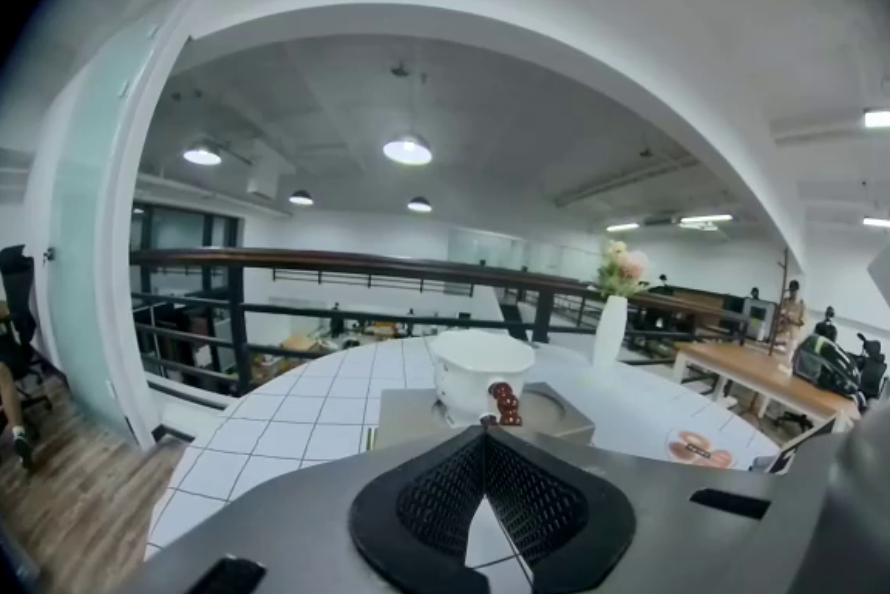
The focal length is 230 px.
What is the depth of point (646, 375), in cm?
59.9
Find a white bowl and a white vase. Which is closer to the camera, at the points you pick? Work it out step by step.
White bowl: at (470, 359), depth: about 20.0 cm
White vase: at (612, 327), depth: about 58.7 cm
Comparison: 20.0 < 58.7
Answer: white bowl
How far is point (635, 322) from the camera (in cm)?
305.3
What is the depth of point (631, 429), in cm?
34.1
